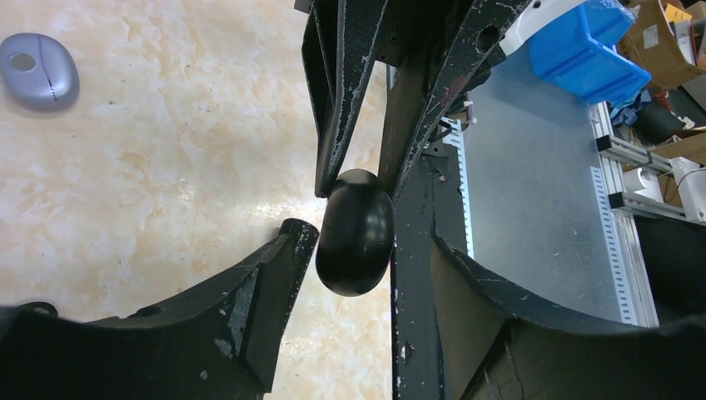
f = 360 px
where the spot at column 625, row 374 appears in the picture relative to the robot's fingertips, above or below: below
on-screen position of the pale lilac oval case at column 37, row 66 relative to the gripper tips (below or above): above
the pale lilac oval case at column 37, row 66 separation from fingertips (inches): 12
